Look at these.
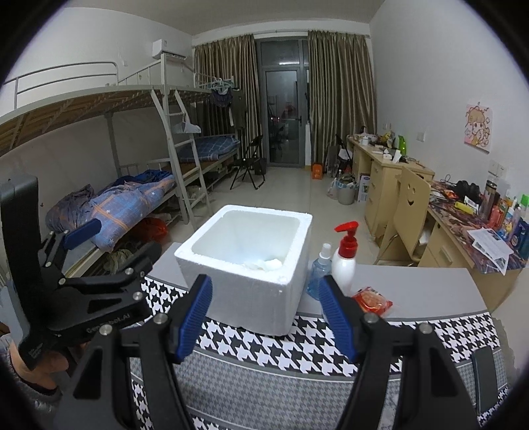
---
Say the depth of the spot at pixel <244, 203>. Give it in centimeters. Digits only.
256.5

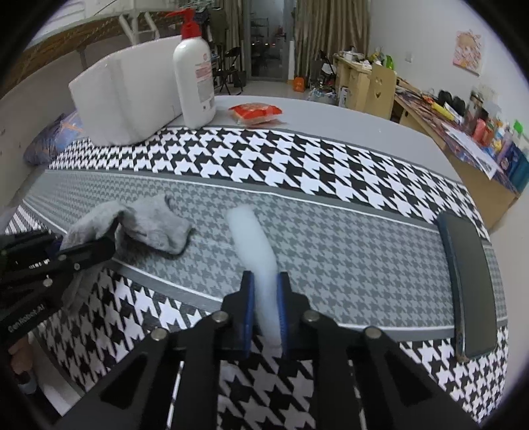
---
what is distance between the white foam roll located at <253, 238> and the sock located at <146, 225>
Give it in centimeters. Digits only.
8.1

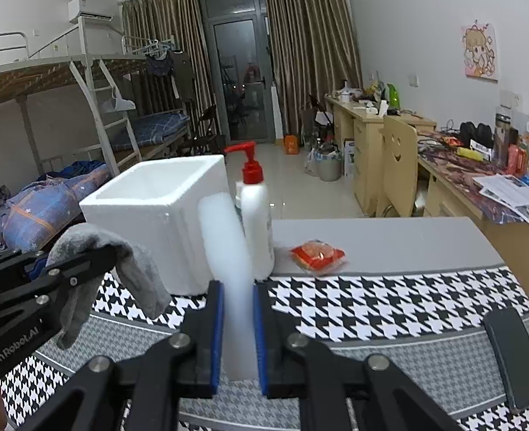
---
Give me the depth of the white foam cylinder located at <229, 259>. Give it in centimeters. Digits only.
13.8

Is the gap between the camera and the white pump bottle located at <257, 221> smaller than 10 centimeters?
no

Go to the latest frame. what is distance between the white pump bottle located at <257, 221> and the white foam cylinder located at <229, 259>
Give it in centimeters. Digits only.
21.0

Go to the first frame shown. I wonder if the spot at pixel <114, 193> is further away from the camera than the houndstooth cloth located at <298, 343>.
yes

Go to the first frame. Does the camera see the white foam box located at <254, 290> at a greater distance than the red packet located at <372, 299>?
no

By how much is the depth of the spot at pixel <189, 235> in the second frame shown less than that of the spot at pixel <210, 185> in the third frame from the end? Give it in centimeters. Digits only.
271.9

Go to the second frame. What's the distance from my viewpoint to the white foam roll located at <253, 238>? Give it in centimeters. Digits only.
14.2

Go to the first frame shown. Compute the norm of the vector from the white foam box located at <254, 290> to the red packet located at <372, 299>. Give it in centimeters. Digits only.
25.3

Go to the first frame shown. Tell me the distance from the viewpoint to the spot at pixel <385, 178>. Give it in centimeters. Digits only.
145.6

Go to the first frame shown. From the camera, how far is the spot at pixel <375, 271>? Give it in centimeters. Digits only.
43.6

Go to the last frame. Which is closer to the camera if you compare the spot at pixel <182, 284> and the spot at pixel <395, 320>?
spot at pixel <395, 320>

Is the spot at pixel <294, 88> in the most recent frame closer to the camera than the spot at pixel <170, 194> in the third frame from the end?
no

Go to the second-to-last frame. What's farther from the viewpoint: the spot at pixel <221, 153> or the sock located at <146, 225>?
spot at pixel <221, 153>

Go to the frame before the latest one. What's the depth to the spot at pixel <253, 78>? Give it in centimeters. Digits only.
310.3

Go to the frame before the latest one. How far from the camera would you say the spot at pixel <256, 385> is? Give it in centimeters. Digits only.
9.3

